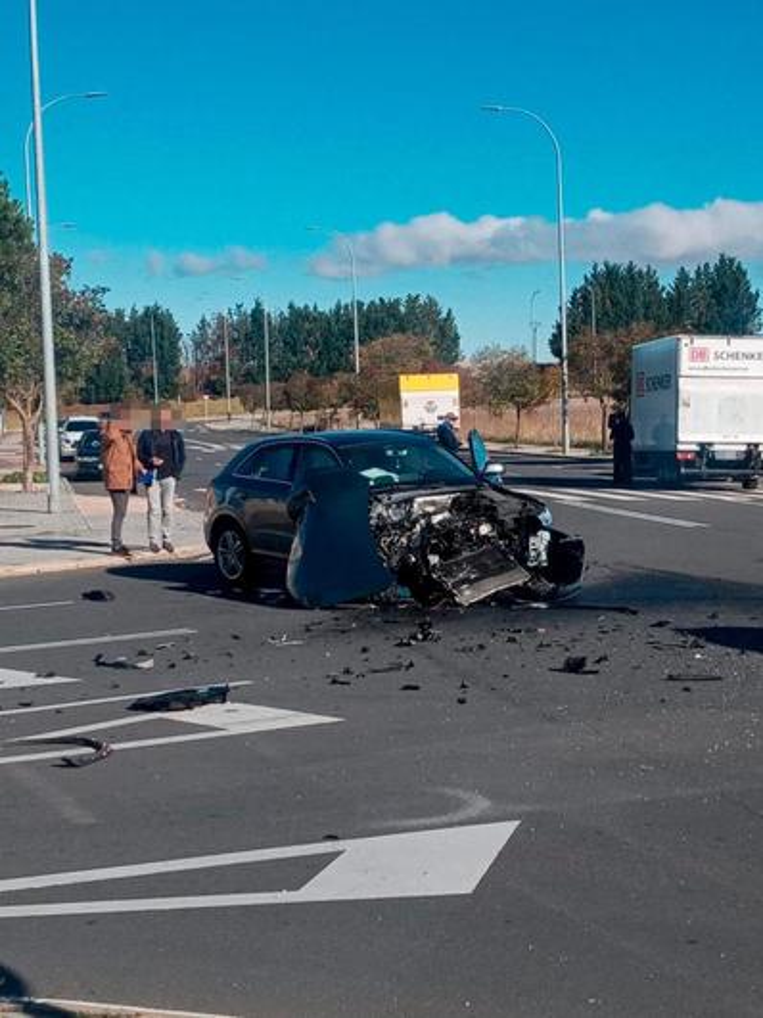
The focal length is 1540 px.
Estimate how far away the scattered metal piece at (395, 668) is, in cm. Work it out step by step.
Opposite edges: (369, 669), (415, 665)
Physical size ≈ 31.5 cm
Apparent size = √((415 − 369)² + (669 − 665)²) = 46 px
Distance from the camera = focal length × physical size ÷ apparent size = 1540 × 31.5 ÷ 46 = 1054.6 cm
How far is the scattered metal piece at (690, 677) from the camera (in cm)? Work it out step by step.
Opposite edges: (665, 677), (723, 677)
Physical size ≈ 37.0 cm
Apparent size = 723 − 665 = 58 px
Distance from the camera = focal length × physical size ÷ apparent size = 1540 × 37.0 ÷ 58 = 982.4 cm
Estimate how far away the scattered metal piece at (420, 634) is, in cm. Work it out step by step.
Opposite edges: (396, 642), (439, 634)
Physical size ≈ 33.9 cm
Apparent size = √((439 − 396)² + (642 − 634)²) = 44 px
Distance from the camera = focal length × physical size ÷ apparent size = 1540 × 33.9 ÷ 44 = 1186.5 cm
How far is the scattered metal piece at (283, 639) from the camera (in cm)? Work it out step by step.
Opposite edges: (267, 639), (304, 639)
Physical size ≈ 28.4 cm
Apparent size = 304 − 267 = 37 px
Distance from the camera = focal length × physical size ÷ apparent size = 1540 × 28.4 ÷ 37 = 1182.1 cm
